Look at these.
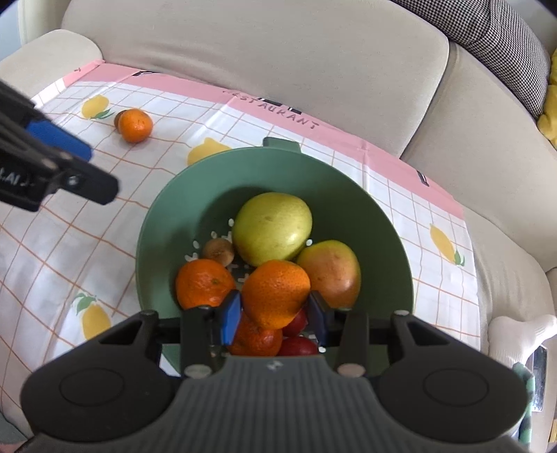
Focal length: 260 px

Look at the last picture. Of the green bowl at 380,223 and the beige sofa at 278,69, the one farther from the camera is the beige sofa.
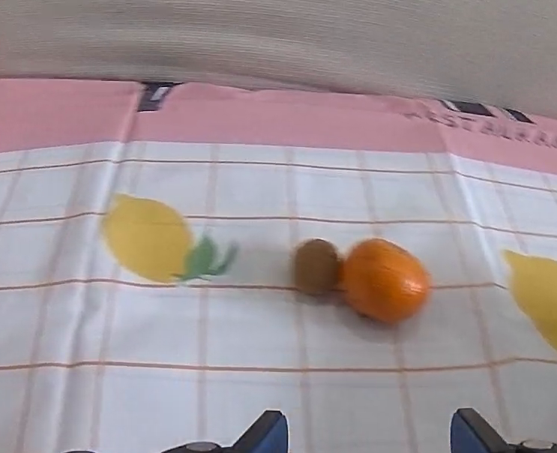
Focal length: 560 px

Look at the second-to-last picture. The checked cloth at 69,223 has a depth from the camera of 21 cm.
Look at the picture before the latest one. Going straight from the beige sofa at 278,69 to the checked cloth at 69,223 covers 42 cm.
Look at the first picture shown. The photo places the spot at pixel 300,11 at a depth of 35 cm.
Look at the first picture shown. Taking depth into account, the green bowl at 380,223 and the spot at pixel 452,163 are 39 cm apart.
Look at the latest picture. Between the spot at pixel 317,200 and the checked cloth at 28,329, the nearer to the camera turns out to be the checked cloth at 28,329.
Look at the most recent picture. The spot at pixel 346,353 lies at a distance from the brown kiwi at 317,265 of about 5 cm.
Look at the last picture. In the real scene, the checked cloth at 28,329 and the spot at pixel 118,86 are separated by 24 cm, point to point.
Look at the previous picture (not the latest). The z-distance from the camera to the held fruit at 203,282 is 18 cm.
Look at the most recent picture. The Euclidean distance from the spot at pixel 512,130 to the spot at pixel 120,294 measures 34 cm.
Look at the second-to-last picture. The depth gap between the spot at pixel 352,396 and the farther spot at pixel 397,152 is 43 cm.
